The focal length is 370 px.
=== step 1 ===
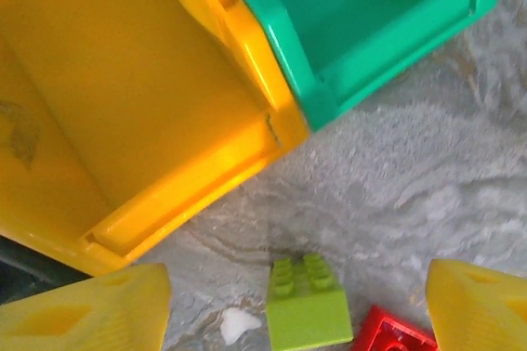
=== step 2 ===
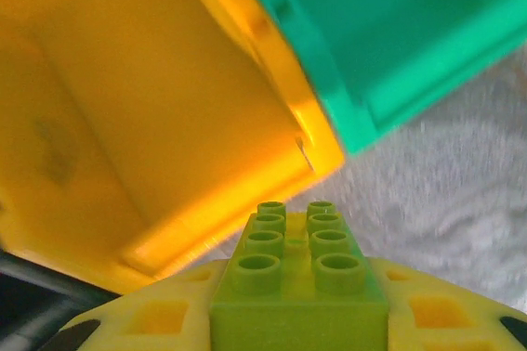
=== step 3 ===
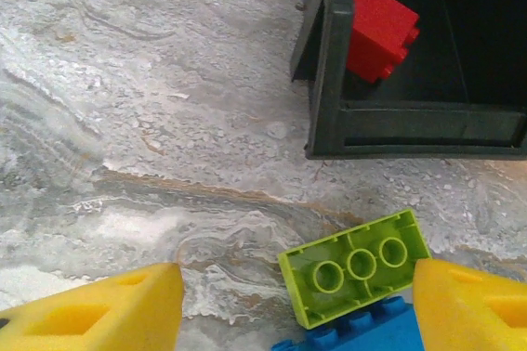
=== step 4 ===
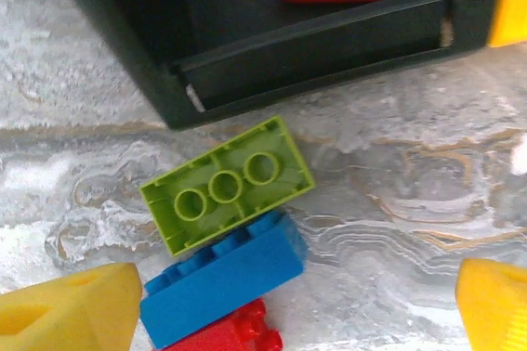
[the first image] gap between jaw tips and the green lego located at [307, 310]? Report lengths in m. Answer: Approximately 0.049 m
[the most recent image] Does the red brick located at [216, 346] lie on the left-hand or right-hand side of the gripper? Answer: Left
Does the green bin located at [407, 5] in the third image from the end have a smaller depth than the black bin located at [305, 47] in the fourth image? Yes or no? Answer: No
